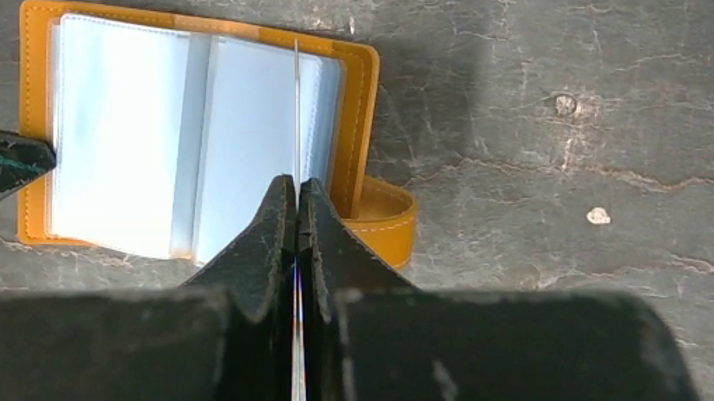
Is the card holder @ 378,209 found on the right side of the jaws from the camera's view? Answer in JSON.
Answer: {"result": true}
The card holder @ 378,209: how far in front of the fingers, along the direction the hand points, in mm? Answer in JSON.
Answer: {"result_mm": 19}
